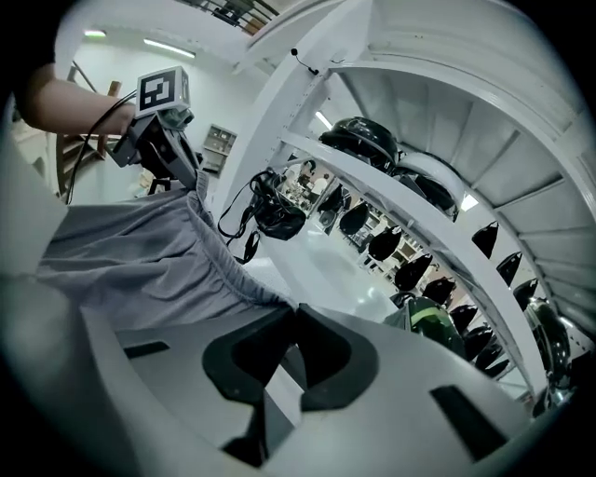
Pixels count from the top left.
how far between the point at (258, 235) and the point at (279, 257)
(1) 303 mm
(2) 146 mm
(3) 1298 mm
(4) 627 mm
(2)
Estimate the real-world distance between the point at (261, 113) and the point at (323, 238).
(1) 835 mm
(2) 158 mm
(3) 479 mm
(4) 275 mm
(1)
Which is closer to the camera if you compare the point at (323, 238) and the point at (258, 235)?
(1) the point at (258, 235)
(2) the point at (323, 238)
(1)
What's the depth of the point at (261, 113) in this frame?
(1) 511 mm
(2) 795 mm
(1)
Depth estimate for the point at (345, 257), please.
(1) 438 mm
(2) 930 mm
(3) 1972 mm
(4) 4183 mm
(2)
Which of these two is further from the camera: the point at (209, 123), the point at (279, 257)?
(1) the point at (279, 257)
(2) the point at (209, 123)
(2)
Please tell me the depth of the point at (350, 230) as seen from the camera.
(1) 956 mm
(2) 1373 mm
(1)
